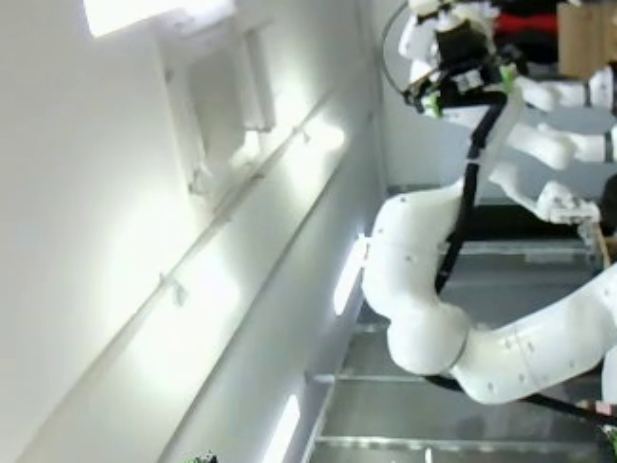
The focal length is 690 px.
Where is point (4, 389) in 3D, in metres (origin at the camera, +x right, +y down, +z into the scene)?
(-1.036, 0.509, 2.147)

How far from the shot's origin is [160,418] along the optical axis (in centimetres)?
295.0

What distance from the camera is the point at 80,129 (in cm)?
259.2

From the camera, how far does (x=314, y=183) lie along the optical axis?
188.65 inches

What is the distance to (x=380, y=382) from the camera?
4733 millimetres

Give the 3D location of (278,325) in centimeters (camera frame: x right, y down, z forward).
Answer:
(-18.9, 56.9, 419.8)

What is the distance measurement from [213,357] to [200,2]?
181.6 cm

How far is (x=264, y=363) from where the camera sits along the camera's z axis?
3.989 metres

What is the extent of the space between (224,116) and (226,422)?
162.4 cm

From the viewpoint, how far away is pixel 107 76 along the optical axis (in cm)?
276.0

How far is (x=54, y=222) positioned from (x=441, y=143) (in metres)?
4.462

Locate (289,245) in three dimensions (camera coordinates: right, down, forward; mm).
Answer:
(-121, 88, 4362)

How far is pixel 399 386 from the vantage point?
4649 millimetres

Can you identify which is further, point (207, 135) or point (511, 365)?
point (207, 135)

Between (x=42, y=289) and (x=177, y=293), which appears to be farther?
(x=177, y=293)

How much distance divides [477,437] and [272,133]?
2278mm

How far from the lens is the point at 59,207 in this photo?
2.470 meters

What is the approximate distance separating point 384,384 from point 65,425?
2.741 m

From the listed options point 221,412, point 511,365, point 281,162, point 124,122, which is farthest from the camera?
point 281,162

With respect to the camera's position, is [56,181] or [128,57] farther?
[128,57]

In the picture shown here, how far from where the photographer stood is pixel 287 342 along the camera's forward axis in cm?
429.8

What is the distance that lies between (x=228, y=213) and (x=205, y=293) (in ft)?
1.553

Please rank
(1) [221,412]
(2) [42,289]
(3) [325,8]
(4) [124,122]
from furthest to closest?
1. (3) [325,8]
2. (1) [221,412]
3. (4) [124,122]
4. (2) [42,289]
